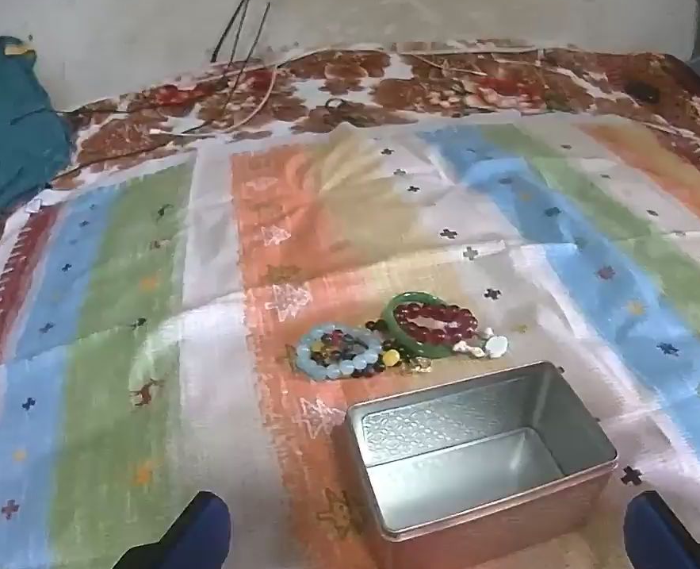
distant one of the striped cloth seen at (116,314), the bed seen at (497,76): the bed
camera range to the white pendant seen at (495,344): 0.399 m
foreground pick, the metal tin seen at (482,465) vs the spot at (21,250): the metal tin seen at (482,465)
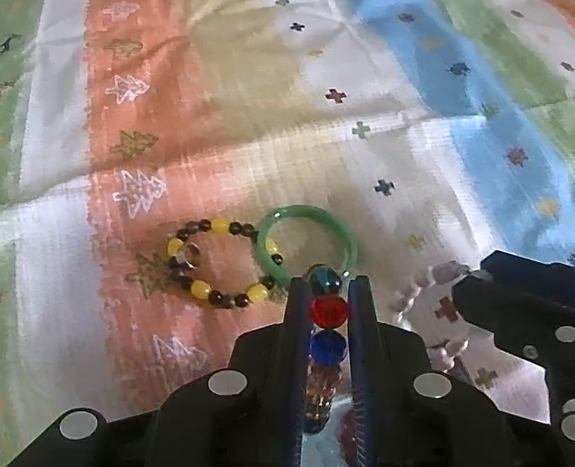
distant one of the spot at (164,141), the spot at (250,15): the spot at (250,15)
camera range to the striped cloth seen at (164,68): 0.443 m
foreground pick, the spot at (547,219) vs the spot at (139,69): the spot at (547,219)
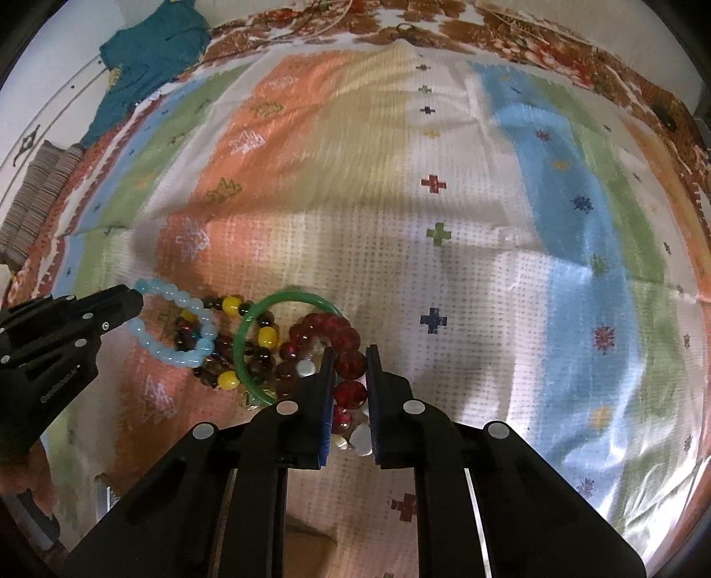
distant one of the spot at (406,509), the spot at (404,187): the spot at (404,187)
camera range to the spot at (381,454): 0.066 m
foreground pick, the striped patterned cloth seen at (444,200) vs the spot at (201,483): the spot at (201,483)
